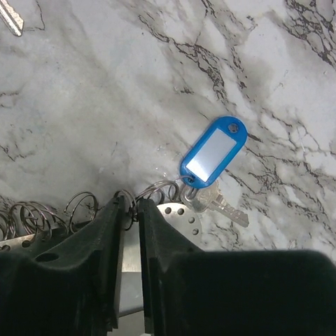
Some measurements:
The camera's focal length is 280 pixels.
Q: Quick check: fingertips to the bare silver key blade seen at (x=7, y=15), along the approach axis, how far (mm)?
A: Around 66 millimeters
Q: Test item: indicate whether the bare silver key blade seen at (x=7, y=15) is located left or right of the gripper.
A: Left
